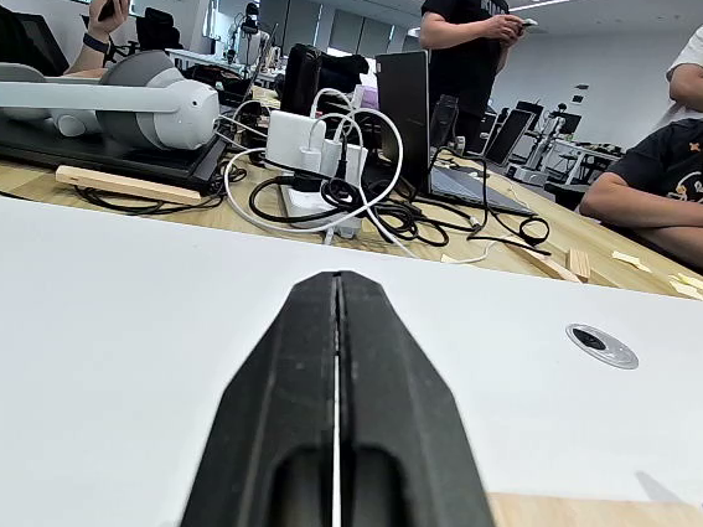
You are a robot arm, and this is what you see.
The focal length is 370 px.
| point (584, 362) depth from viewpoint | 32.4 cm |
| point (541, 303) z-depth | 41.2 cm |
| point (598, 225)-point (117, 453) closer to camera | Point (117, 453) |
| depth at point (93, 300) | 24.3 cm |
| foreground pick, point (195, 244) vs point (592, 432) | Point (592, 432) |
